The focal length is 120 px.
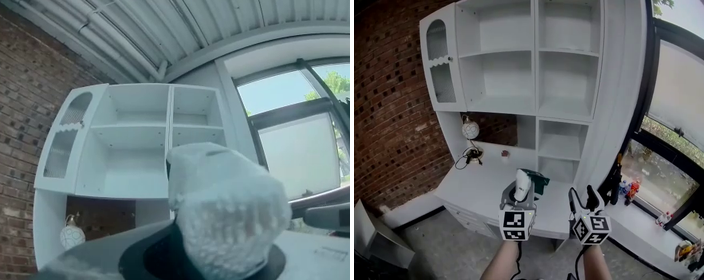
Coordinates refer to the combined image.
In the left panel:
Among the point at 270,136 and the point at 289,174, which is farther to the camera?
the point at 270,136

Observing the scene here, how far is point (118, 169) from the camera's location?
699mm

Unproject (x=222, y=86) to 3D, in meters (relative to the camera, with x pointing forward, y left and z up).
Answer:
(1.002, -0.415, 0.494)

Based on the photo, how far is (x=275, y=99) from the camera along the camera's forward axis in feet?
3.252

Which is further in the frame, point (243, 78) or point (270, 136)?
point (243, 78)

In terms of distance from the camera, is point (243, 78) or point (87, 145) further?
point (243, 78)

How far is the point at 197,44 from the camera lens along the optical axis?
1292mm

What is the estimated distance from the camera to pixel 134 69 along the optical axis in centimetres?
123.2

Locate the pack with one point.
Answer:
(234,212)

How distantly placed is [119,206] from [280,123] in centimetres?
165.6

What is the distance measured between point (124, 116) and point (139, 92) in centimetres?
24.3

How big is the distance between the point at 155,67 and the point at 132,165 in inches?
55.59

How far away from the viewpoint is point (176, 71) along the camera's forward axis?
1.416 meters

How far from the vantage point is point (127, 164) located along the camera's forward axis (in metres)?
0.714

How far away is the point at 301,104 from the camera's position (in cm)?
71.6

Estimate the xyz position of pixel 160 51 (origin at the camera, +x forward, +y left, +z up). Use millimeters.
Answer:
(1395, 220, 1120)

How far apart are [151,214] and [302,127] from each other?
1.605 meters

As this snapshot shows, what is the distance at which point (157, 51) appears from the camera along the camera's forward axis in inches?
54.99
